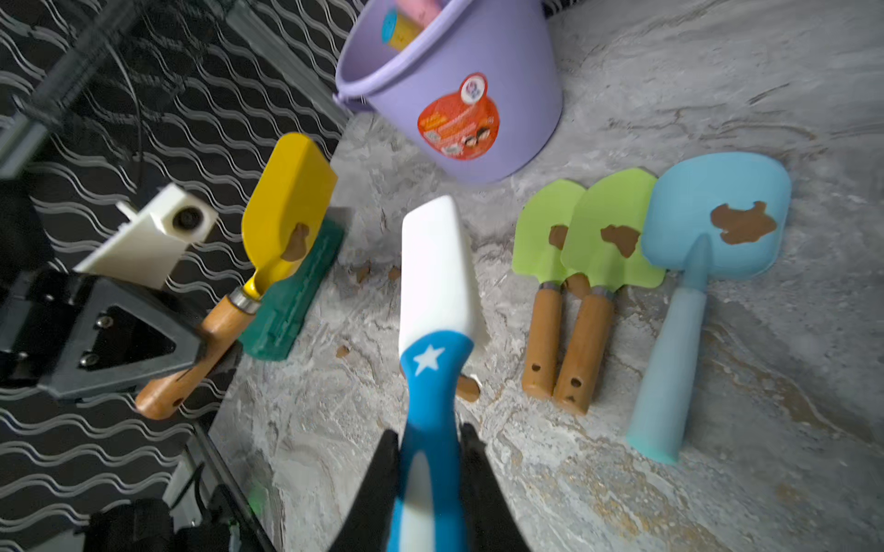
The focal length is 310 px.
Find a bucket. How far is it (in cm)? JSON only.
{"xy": [468, 90], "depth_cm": 26.5}
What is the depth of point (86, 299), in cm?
18.4
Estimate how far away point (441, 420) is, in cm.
9.1
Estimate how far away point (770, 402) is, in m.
0.17
